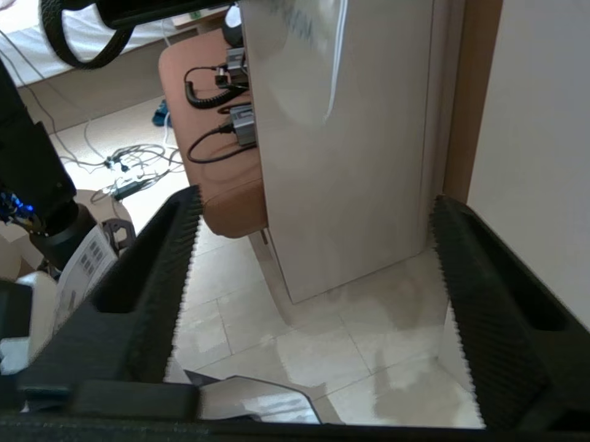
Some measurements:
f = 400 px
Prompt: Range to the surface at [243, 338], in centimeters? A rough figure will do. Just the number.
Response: 107

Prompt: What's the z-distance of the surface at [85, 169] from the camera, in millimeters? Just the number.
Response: 1822

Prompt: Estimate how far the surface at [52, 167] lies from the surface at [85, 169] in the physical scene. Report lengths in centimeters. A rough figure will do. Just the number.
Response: 155

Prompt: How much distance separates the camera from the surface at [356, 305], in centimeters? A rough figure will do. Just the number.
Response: 104

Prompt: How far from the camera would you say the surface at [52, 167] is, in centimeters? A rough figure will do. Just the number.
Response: 45

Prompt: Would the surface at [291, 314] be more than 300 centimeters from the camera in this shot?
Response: Nope.

